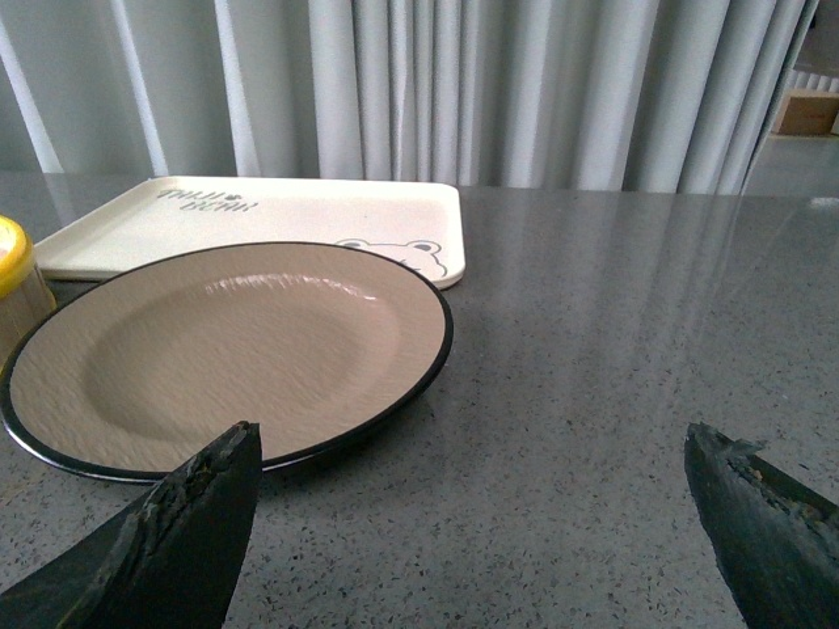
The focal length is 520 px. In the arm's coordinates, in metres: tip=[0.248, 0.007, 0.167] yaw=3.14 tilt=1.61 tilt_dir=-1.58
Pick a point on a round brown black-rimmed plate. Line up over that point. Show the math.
Round brown black-rimmed plate: at (302, 340)
Going straight down, the gripper lands: below the picture
Offset right in the picture ≈ -0.083 m
Offset up in the picture ≈ 0.205 m
Picture right, in the arm's axes = (cos(yaw), sin(yaw)) = (cos(3.14), sin(3.14)) = (-1.000, 0.002)
Picture up, in the arm's axes = (-sin(yaw), cos(yaw)) = (-0.002, -1.000)
Move = offset right × picture right + offset up × picture up = -0.083 × (-1.000, 0.002) + 0.205 × (-0.002, -1.000) = (0.083, -0.205) m
Goal = tip + move = (0.248, 0.007) + (0.083, -0.205) = (0.331, -0.198) m
Length of the move = √(0.083² + (-0.205)²) = 0.221 m
Already lined up (within 0.02 m)? 0.221 ≥ 0.02, so no
